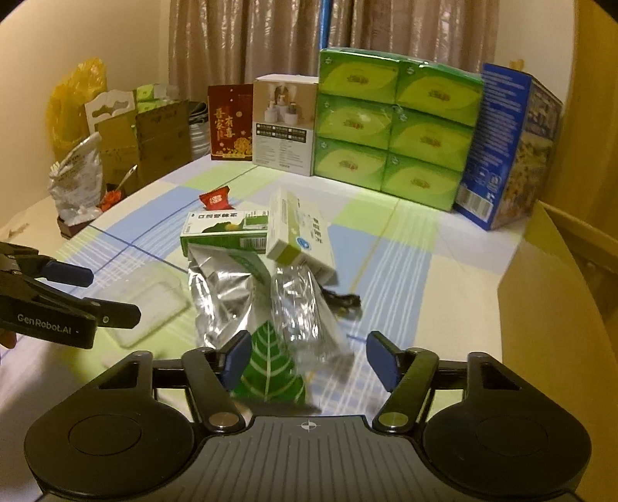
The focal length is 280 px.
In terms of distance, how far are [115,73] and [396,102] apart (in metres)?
1.580

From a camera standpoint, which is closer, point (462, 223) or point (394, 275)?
point (394, 275)

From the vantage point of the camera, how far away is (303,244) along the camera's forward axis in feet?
0.936

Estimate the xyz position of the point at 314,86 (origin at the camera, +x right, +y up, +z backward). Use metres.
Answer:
(0.015, 0.301, -0.422)

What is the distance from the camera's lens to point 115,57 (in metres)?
1.001

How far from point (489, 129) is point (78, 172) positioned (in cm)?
120.1

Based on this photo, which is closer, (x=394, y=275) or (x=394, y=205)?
(x=394, y=275)

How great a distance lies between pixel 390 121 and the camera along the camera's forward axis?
0.412 metres

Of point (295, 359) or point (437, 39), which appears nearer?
point (295, 359)

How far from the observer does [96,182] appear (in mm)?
840

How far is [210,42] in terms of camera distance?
1185 millimetres

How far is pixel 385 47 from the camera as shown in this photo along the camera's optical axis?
1.033m

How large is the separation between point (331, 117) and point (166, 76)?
64.82 inches

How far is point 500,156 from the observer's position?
0.359 metres

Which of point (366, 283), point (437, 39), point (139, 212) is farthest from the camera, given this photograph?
point (437, 39)

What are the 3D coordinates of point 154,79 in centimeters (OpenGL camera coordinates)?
(-95.7, 116.7, -135.3)

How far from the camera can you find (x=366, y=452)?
4.8cm

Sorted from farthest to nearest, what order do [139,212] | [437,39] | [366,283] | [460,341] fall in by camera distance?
[437,39], [139,212], [366,283], [460,341]

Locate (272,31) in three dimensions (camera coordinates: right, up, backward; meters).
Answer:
(-0.172, 1.181, -1.101)

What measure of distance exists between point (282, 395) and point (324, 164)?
0.432 m

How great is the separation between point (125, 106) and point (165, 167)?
18.86 inches

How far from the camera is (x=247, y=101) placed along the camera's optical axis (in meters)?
0.487

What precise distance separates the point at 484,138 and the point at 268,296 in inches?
16.68
